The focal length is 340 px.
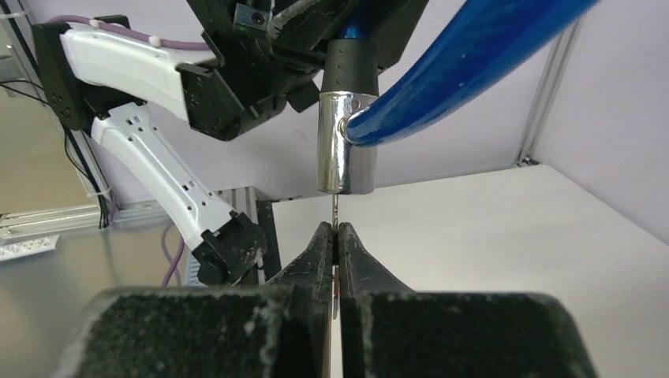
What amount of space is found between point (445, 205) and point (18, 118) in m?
1.026

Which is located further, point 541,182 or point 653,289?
point 541,182

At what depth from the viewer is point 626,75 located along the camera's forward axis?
25.62 inches

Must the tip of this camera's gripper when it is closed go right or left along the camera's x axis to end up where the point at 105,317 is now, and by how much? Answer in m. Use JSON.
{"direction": "left", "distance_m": 0.022}

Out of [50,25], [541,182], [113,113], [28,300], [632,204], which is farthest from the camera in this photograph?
[541,182]

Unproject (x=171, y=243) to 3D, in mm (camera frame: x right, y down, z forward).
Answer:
(-309, 102, 631)

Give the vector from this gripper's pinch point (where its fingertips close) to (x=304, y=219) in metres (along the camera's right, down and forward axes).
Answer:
(-0.064, 0.042, 0.533)

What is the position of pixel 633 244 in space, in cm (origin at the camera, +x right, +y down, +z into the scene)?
(54.8, 10.2, 62.0)

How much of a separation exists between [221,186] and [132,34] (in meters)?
0.456

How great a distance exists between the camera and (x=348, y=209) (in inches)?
27.87

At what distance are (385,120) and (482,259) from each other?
0.583 m

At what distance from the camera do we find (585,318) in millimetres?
493

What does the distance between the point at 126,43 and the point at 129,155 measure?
0.145 meters

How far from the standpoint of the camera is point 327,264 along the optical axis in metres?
0.096

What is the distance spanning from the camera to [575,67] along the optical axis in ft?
2.448

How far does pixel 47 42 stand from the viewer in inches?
13.31

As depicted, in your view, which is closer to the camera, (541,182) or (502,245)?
(502,245)

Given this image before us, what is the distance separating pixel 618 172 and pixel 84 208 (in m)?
1.110

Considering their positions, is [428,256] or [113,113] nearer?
[113,113]

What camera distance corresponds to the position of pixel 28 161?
82.9 cm

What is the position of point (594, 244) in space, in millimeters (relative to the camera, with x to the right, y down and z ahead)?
(475, 102, 620)

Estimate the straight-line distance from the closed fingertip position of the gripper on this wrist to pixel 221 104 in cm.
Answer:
17.1

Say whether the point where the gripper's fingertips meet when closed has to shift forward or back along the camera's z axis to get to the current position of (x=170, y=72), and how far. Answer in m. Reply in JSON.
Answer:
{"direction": "forward", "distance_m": 0.140}

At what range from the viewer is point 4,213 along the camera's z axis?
2.319 feet

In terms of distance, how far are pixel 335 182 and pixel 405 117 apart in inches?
2.22

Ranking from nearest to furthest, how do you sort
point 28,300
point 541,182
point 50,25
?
point 50,25
point 28,300
point 541,182

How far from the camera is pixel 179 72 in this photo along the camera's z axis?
280mm
